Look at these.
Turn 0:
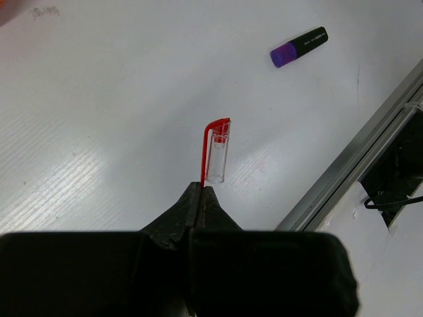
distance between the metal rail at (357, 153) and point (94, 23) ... 43 centimeters.
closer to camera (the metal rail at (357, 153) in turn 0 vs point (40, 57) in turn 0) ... Point (40, 57) in turn 0.
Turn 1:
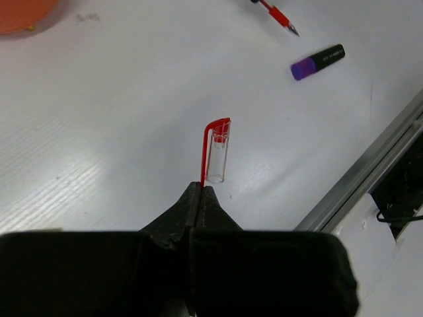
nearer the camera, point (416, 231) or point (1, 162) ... Point (1, 162).
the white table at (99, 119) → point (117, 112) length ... 2 centimeters.
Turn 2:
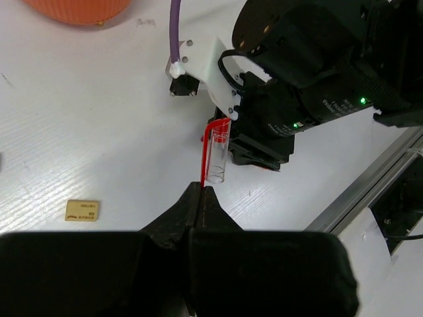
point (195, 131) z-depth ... 36 centimeters.
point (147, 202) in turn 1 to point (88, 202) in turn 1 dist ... 6 centimeters.
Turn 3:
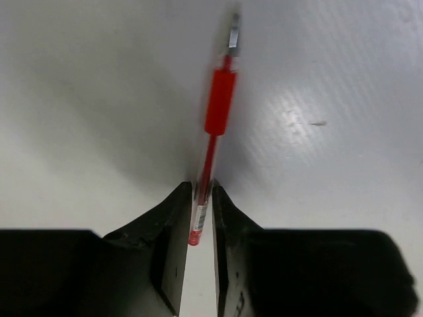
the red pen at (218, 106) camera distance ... 12 centimeters.
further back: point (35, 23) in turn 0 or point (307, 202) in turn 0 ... Point (307, 202) in turn 0.
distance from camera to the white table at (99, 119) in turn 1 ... 29 centimeters.
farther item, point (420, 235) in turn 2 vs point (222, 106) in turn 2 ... Point (420, 235) in turn 2.
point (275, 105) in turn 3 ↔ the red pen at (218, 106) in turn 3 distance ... 3 centimeters.
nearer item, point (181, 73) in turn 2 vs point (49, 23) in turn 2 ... Point (181, 73) in turn 2.
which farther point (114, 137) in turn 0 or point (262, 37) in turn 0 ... Point (262, 37) in turn 0.
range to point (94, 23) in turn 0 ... 29 centimeters.
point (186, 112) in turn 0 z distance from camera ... 33 centimeters.
